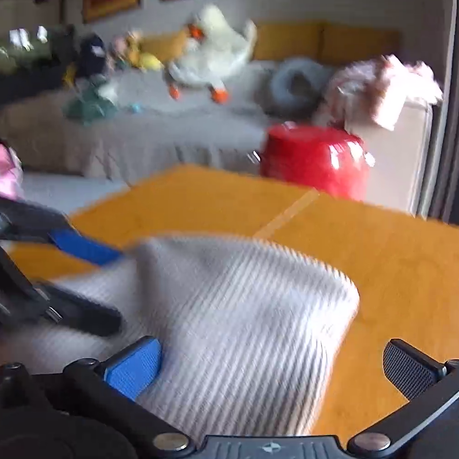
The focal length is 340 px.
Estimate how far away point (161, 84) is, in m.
1.777
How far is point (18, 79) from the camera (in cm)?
178.0
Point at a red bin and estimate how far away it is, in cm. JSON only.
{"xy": [329, 160], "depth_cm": 69.7}
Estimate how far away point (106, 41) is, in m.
2.012
